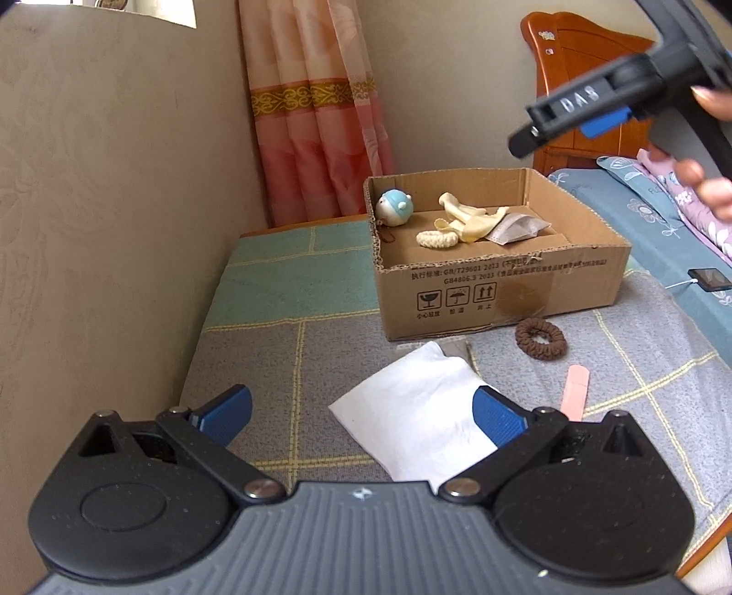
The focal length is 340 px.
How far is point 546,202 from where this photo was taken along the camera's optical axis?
0.413 meters

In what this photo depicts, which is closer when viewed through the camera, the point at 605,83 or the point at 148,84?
the point at 605,83

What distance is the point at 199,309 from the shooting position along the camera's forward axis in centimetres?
37.4

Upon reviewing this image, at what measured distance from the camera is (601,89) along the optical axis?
0.408ft

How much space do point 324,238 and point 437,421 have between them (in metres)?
0.320

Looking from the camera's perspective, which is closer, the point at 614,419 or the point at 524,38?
the point at 614,419

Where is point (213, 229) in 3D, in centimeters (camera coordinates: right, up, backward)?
(-21.2, 11.1, -44.6)

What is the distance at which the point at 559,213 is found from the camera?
384mm

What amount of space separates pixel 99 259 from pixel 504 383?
33.7cm

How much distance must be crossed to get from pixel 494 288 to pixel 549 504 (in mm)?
240

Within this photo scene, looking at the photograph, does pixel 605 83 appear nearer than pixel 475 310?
Yes

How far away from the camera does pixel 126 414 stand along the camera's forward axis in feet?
0.695

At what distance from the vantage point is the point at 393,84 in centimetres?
98.1

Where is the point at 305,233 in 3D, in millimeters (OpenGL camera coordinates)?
(-82, 108, -485)

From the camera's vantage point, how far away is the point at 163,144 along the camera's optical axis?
0.995 ft

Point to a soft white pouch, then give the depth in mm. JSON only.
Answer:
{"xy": [411, 412], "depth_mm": 228}

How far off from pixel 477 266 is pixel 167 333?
0.959ft

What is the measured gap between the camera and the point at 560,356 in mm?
267
